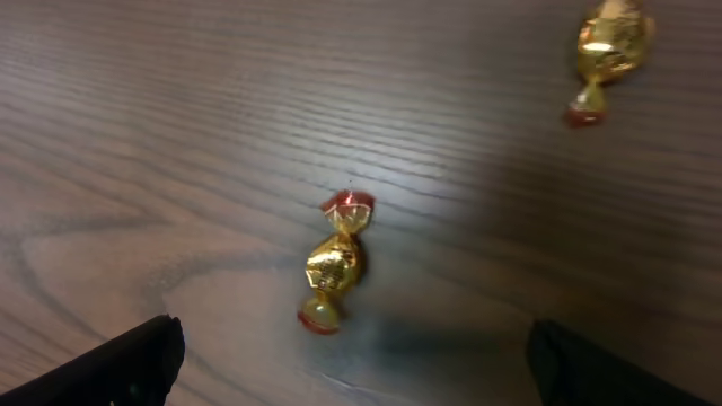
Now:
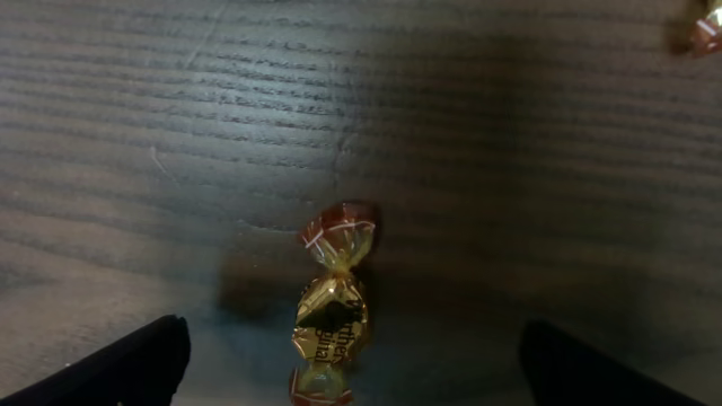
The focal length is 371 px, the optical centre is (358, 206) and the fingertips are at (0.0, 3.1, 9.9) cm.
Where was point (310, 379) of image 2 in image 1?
[313, 305]
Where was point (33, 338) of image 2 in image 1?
[147, 259]
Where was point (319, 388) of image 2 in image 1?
[318, 316]
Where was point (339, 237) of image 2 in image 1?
[346, 212]
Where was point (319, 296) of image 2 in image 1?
[326, 244]
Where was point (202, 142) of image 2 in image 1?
[276, 147]
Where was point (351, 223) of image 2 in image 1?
[353, 204]
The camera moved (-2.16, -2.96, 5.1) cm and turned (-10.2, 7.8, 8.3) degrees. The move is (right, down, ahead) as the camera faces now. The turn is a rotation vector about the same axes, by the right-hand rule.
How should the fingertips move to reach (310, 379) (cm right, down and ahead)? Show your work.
Match in image 1: (313, 305)
Lens distortion: small
Corrected for the turn = (313, 305) rotated by (10.2, -7.8, -8.3) degrees = (273, 247)
Shift in y = 247 - 379 = -132 px
Pixels from centre = 247 - 206 = 41 px
Depth = (focal length × move down - pixels from centre × move ahead) / shift = (371 × (-2.96) - 41 × 5.1) / (-132) = (-1098.16 - 209.1) / (-132) = -1307.26 / (-132) = 9.9 cm
Right of the camera = (x - centre x) × depth / focal length = (310 - 358) × 9.9 / 371 = -1.3 cm
Down from the camera = (y - centre y) × depth / focal length = (379 - 206) × 9.9 / 371 = 4.6 cm
From the fingertips = (right, down, depth) - fingertips = (-1.3, 4.6, 9.9) - (0.0, 3.1, 9.9) = (-1.3, 1.5, 0.0) cm
Would closing now pinch that exact spot? maybe
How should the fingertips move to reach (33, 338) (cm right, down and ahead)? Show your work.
Match in image 1: (147, 259)
Lens distortion: small
Corrected for the turn = (147, 259) rotated by (10.2, -7.8, -8.3) degrees = (85, 230)
Shift in y = 230 - 338 = -108 px
Pixels from centre = 230 - 206 = 24 px
Depth = (focal length × move down - pixels from centre × move ahead) / shift = (371 × (-2.96) - 24 × 5.1) / (-108) = (-1098.16 - 122.4) / (-108) = -1220.56 / (-108) = 11.3 cm
Right of the camera = (x - centre x) × depth / focal length = (33 - 358) × 11.3 / 371 = -9.9 cm
Down from the camera = (y - centre y) × depth / focal length = (338 - 206) × 11.3 / 371 = 4.0 cm
From the fingertips = (right, down, depth) - fingertips = (-9.9, 4.0, 11.3) - (0.0, 3.1, 9.9) = (-9.9, 0.9, 1.4) cm
Would closing now pinch that exact spot? no
